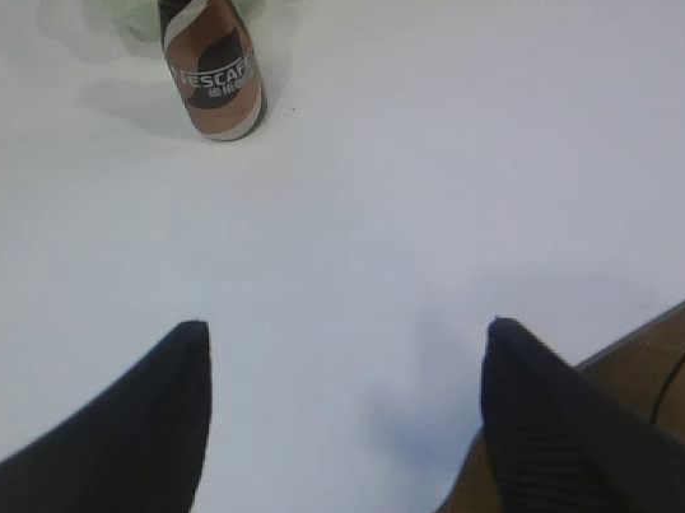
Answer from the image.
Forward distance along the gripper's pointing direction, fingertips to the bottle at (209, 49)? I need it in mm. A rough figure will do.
293 mm
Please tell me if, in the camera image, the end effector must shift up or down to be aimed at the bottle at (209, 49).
up
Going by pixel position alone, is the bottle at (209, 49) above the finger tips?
yes
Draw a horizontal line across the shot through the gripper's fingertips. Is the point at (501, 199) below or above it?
above
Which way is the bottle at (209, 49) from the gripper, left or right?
left
